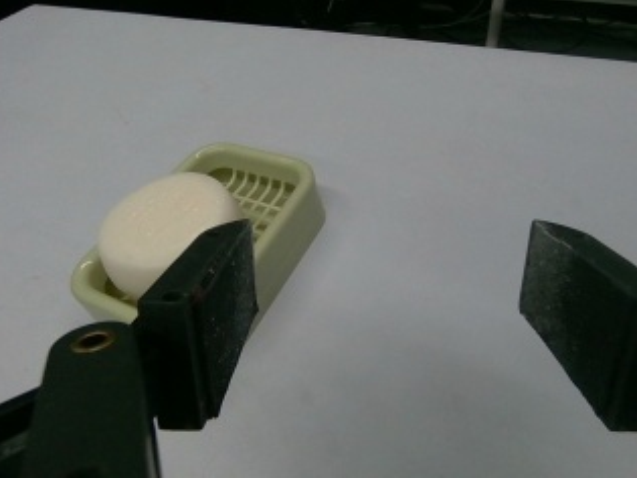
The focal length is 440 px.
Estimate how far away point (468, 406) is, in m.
0.185
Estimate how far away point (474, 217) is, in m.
0.252
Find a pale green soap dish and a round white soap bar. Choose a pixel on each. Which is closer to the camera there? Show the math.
Pale green soap dish: pixel (269, 179), depth ≈ 25.9 cm
Round white soap bar: pixel (185, 203), depth ≈ 20.5 cm
Comparison: 20.5 < 25.9
Answer: round white soap bar
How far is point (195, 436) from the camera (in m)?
0.187
